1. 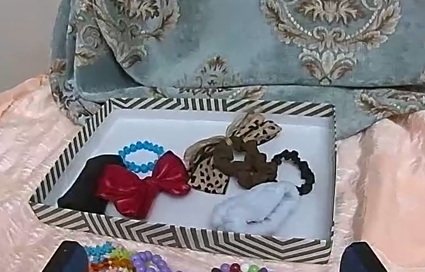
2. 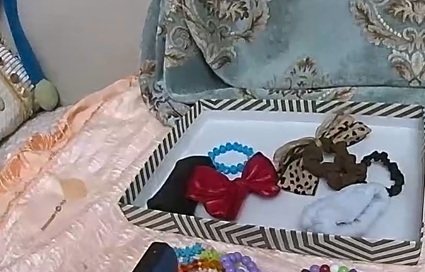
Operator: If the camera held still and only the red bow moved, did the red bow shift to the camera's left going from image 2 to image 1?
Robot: yes
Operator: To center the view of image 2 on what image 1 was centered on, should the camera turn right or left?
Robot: right
